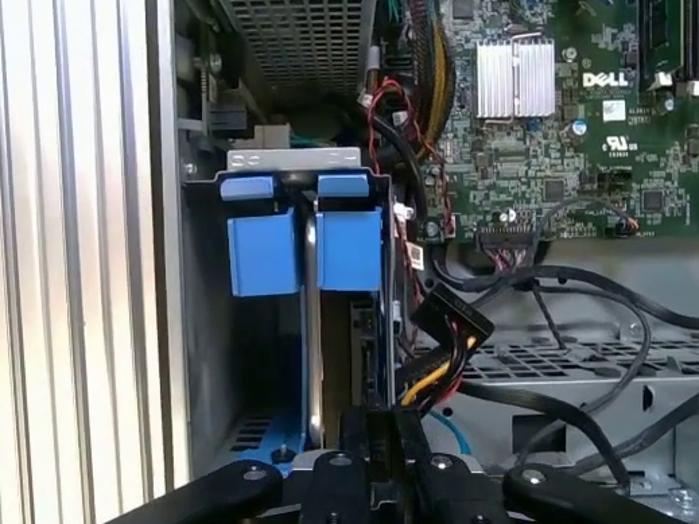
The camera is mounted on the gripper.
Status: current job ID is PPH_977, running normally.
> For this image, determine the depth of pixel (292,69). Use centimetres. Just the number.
25.2
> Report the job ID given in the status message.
The job ID is PPH_977.
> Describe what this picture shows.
A robot gripper reaches into an open Dell computer case with a green circuit board, blue plastic tabs on a drive bay, and many loose cables.
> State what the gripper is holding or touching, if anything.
Unclear; its fingertips are near the drive bay and cables
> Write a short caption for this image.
Gripper inside an open desktop computer
